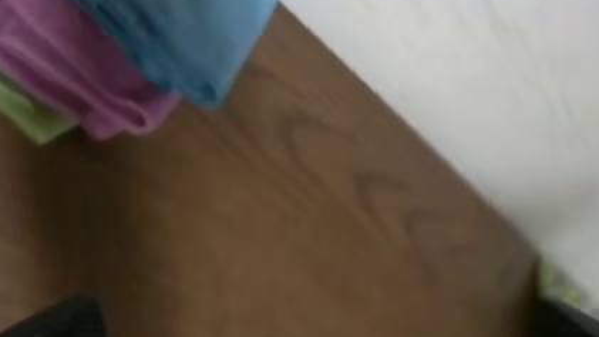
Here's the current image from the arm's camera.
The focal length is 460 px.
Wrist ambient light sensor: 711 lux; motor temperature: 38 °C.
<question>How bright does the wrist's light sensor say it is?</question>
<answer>The wrist's ambient light sensor reads 711 lux.</answer>
<question>Let me know the depth of the point located at (535, 56).</question>
<answer>42.9 centimetres</answer>
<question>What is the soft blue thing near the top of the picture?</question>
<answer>A piece of blue cloth</answer>
<question>distance between the point at (579, 122) and the point at (120, 235)?</question>
<answer>47.2 centimetres</answer>
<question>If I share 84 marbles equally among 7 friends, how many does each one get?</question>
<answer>Each friend gets 12 marbles.</answer>
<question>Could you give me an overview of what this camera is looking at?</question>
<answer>The view looks down on a brown surface with a wood-like grain, and a broad white area fills the upper right. Some folded-looking fabric in several colours sits in the upper left corner. Dark, blurry shapes that are probably the gripper's fingers poke in at the bottom corners.</answer>
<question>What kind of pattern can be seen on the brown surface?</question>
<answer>A wood grain pattern with curved arches</answer>
